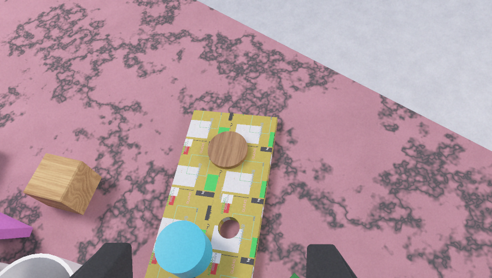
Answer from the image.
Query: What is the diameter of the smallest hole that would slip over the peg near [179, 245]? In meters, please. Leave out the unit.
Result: 0.048
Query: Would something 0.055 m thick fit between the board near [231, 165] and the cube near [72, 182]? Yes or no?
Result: yes
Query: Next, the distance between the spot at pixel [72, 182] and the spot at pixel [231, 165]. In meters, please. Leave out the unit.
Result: 0.168
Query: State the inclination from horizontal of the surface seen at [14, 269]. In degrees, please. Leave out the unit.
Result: 90
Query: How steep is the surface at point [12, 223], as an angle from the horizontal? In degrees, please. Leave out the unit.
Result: 72
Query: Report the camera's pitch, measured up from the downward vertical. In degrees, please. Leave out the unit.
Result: 30
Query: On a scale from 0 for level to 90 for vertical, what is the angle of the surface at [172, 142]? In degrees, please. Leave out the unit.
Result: 0
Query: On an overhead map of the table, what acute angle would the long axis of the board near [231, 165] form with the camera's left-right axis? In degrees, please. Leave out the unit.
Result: 80
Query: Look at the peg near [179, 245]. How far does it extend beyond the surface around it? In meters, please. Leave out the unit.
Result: 0.033
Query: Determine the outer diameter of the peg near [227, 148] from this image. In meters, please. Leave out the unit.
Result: 0.045
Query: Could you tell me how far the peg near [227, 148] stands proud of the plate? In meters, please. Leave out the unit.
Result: 0.007
